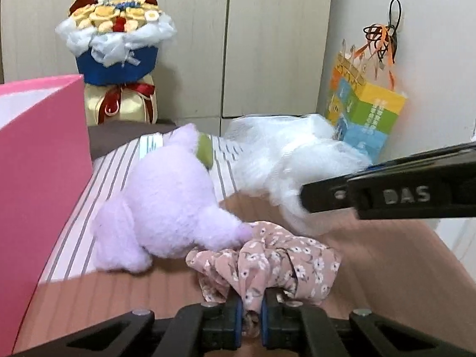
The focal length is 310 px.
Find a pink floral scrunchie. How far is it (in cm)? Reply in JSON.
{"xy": [270, 266], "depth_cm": 13.8}
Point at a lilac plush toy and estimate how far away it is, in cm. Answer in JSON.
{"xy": [165, 206], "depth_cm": 17.5}
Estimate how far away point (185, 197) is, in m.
0.178
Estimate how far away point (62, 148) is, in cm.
22.4
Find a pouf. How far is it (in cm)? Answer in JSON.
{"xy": [287, 159], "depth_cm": 19.4}
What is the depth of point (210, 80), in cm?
90.1
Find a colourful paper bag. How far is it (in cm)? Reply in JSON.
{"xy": [366, 113], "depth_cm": 63.0}
